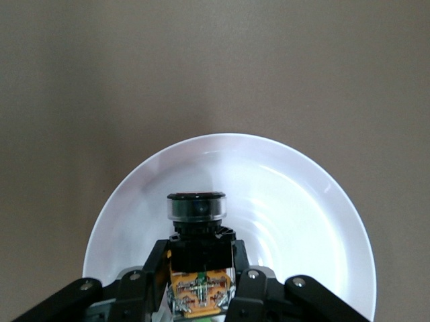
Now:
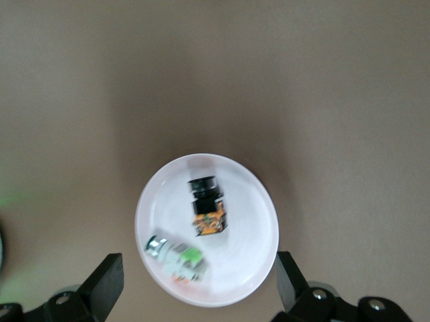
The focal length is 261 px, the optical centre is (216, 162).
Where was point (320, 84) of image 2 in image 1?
[418, 58]
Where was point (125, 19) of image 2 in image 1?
out of view
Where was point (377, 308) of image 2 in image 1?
on the gripper
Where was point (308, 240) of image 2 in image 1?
[406, 297]
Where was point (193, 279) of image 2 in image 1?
out of view
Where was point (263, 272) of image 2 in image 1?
out of view
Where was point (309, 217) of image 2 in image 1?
[406, 257]
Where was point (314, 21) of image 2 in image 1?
out of view
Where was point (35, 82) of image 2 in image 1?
out of view
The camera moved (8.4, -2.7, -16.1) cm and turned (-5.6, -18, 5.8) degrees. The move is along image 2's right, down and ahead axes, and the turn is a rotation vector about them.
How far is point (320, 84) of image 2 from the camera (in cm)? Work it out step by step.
In image 1: (418, 58)
Lens distortion: small
Corrected for the turn = (418, 58) rotated by (5.6, 18, -5.8) degrees = (600, -60)
Disparity in x = 600 - 320 = 280 px
Pixels from centre = 600 - 216 = 384 px
Depth = (focal length * move right - pixels from centre * move ahead) / disparity = (261 * 8.4 - 384 * (-16.1)) / 280 = (2192.4 - (-6182.4)) / 280 = 8374.8 / 280 = 29.9 cm
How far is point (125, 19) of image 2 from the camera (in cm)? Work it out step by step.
In image 1: out of view, so can't triangulate
Depth: about 37.7 cm
